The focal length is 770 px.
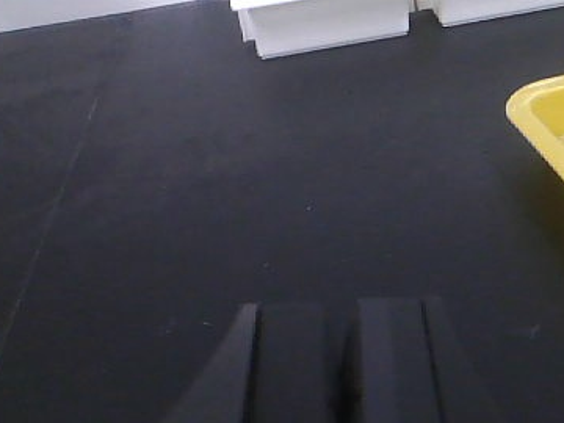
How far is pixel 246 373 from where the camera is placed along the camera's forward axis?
0.10 metres

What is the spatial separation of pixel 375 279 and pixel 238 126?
8.44 inches

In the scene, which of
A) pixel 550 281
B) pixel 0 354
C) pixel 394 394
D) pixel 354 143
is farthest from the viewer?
pixel 354 143

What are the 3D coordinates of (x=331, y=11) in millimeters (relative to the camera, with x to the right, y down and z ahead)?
(41, -165, 625)

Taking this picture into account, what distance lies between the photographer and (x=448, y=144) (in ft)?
1.57

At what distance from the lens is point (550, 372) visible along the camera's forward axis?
31.2cm

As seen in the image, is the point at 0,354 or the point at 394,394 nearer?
the point at 394,394

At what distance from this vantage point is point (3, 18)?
0.84 metres

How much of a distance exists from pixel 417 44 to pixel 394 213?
0.814 feet

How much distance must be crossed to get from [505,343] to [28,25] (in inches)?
27.06

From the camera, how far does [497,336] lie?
0.34m

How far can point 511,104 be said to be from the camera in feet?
1.46

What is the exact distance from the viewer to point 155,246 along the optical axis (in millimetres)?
446

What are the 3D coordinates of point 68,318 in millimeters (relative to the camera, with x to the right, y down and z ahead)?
(-108, 54, 405)

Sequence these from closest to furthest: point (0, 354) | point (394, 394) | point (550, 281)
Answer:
point (394, 394), point (550, 281), point (0, 354)

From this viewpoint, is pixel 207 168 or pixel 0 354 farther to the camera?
pixel 207 168

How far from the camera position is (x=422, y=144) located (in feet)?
1.59

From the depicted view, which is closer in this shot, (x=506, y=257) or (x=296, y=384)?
(x=296, y=384)

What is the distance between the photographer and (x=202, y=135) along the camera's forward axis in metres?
0.56

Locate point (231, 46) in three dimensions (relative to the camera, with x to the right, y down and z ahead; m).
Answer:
(-0.047, -0.151, 0.699)

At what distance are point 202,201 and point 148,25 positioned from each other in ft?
1.22

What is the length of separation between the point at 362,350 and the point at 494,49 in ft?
1.76
